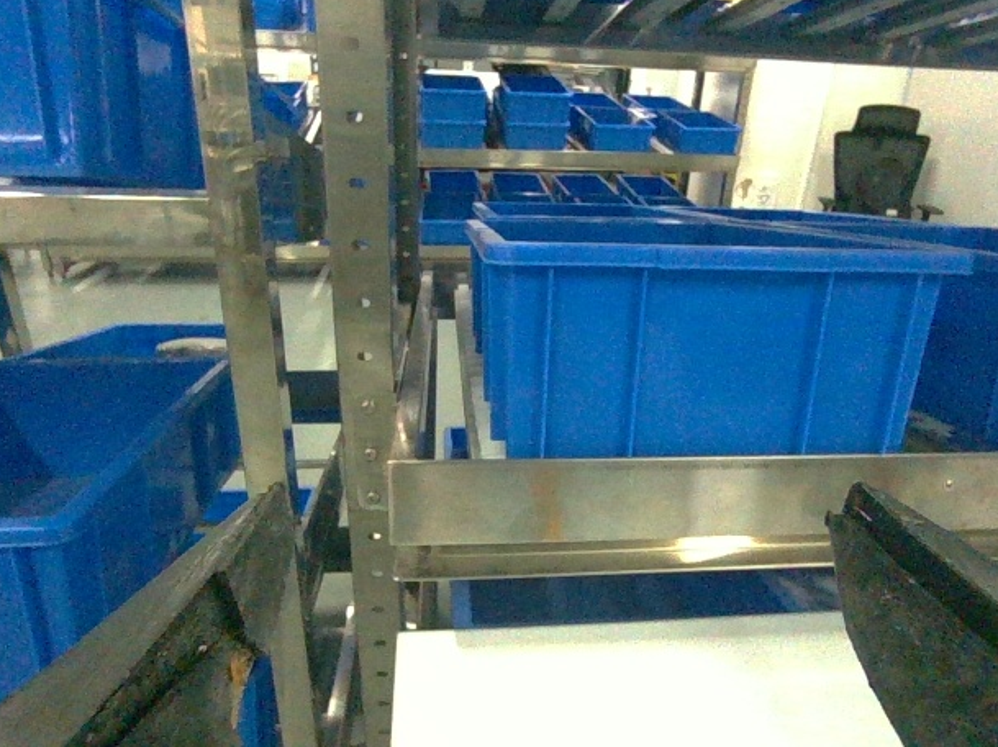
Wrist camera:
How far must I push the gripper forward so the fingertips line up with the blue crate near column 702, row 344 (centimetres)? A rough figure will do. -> Around 34 centimetres.
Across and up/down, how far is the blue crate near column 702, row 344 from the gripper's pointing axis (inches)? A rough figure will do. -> 5 inches to the right, 6 inches down.
